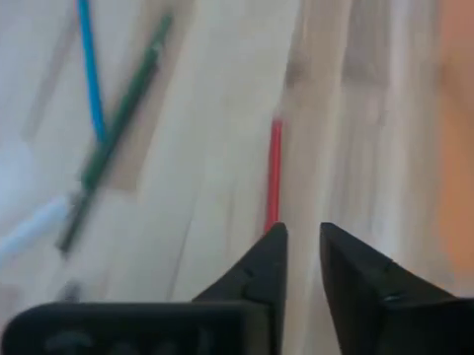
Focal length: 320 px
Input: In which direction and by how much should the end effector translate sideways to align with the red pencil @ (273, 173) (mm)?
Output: left 10 mm
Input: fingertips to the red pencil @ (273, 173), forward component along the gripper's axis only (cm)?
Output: around 11.8 cm
